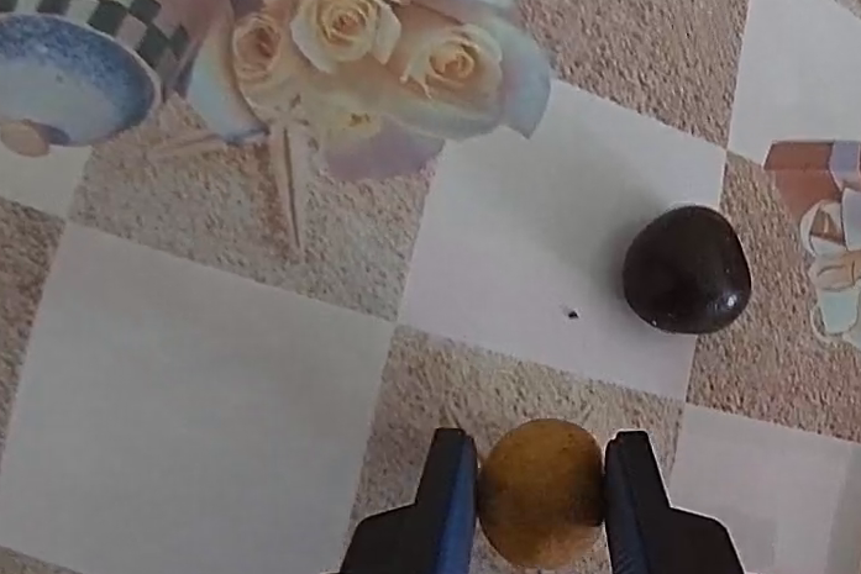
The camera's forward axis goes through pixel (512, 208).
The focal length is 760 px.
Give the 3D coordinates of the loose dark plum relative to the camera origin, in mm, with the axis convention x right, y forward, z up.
(31, 147, -4)
